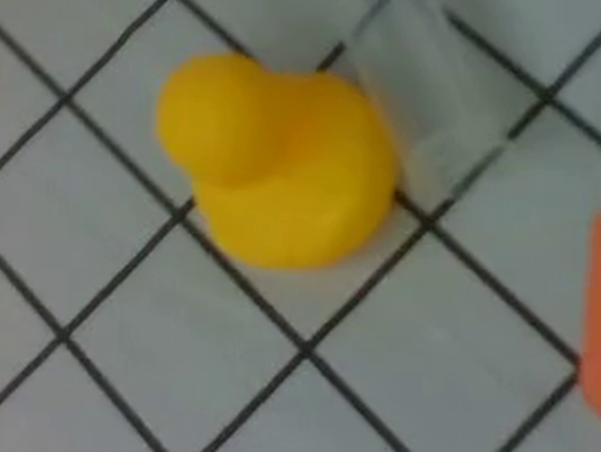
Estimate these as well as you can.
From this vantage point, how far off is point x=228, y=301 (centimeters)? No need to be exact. approximately 33 cm
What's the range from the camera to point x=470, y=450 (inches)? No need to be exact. approximately 12 in
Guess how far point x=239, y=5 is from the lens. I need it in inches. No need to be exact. approximately 14 in
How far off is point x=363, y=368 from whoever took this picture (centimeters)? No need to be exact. approximately 31 cm
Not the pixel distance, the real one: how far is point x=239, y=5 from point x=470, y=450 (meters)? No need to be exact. approximately 0.14 m
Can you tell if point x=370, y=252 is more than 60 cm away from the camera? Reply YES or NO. NO
